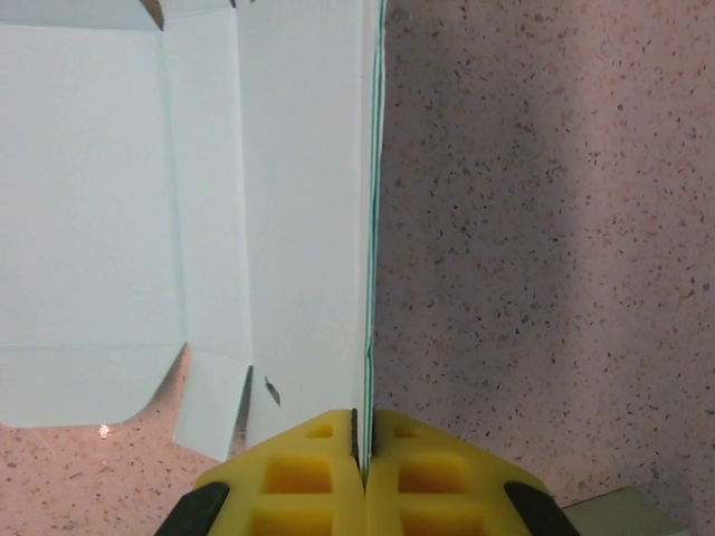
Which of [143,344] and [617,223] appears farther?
[617,223]

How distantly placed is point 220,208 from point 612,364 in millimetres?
220

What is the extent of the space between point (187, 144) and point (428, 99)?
117 millimetres

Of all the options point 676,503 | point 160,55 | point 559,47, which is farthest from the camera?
point 676,503

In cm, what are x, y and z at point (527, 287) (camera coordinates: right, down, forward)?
(8.9, 0.8, 23.0)

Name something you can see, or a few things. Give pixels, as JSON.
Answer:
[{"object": "thin panel", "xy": [303, 225]}]

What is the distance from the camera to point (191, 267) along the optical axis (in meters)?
0.20

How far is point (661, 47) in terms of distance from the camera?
0.23 metres

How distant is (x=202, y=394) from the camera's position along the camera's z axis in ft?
0.68

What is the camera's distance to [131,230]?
7.64 inches

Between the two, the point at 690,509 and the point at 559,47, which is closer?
the point at 559,47

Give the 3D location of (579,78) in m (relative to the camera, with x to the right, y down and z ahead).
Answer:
(0.114, -0.100, 0.224)

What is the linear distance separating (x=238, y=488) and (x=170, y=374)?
169 millimetres

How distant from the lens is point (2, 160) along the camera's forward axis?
0.621 ft

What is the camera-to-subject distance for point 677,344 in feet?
0.79

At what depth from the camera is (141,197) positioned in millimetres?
193

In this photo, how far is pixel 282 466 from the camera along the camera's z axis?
0.229ft

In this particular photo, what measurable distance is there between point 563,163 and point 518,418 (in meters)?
0.14
